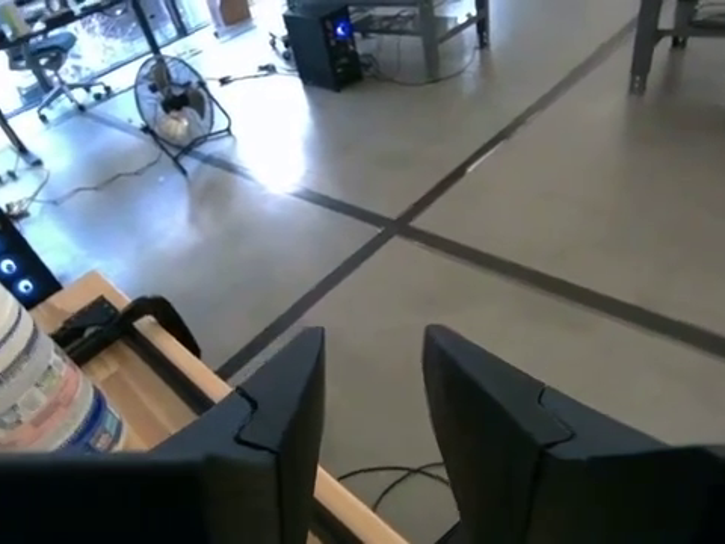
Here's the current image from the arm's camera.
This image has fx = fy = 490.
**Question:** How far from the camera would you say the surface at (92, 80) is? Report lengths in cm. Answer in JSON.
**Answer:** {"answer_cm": 439.4}

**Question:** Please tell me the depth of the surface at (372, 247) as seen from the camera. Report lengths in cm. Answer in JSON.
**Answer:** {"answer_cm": 214.5}

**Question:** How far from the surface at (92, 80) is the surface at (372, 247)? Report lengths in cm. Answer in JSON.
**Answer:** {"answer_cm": 377.6}

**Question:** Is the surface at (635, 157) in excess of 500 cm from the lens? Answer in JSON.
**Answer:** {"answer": false}

